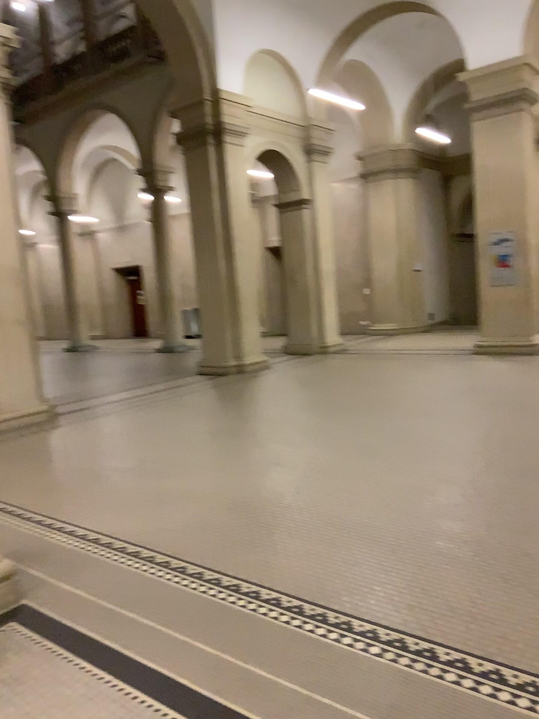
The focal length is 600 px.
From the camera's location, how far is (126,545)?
348 centimetres

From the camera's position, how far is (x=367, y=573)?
2.92 meters

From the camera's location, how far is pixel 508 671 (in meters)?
2.13

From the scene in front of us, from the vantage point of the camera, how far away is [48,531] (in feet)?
12.5

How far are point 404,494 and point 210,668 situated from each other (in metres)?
2.02

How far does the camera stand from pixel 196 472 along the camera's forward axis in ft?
15.5

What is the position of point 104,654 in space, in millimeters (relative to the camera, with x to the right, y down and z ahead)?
(-668, 1229, 2424)

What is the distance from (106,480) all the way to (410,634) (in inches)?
115

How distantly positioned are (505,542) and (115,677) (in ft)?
6.69

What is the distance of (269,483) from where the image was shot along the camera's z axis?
173 inches

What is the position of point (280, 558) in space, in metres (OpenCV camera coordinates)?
(0.07, 1.09, 3.15)

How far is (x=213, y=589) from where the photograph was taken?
288 cm

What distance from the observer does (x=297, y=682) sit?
7.11 ft

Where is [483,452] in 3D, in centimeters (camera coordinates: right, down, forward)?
(167, 78, 464)

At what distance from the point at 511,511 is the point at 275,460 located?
6.37 ft

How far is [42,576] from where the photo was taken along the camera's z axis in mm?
3184
